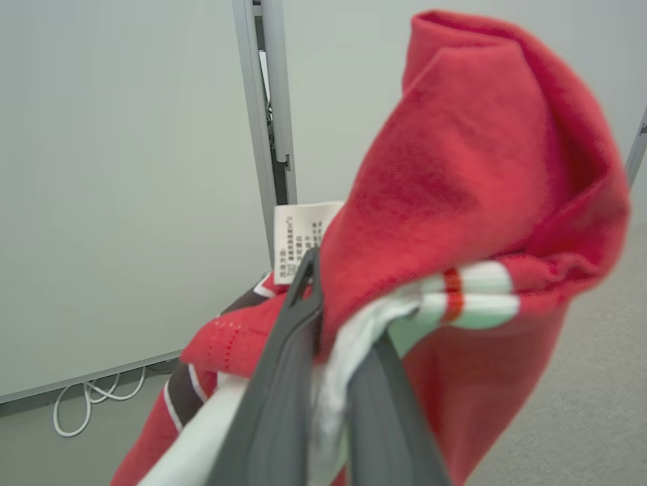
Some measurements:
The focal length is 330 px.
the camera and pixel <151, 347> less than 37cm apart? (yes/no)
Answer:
No
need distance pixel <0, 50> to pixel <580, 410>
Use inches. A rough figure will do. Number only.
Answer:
33
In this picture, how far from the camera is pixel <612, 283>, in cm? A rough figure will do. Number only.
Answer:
46
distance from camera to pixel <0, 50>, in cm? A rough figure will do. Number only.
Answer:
45
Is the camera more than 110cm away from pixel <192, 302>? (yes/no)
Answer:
No
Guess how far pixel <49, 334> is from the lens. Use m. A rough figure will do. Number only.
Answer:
0.66
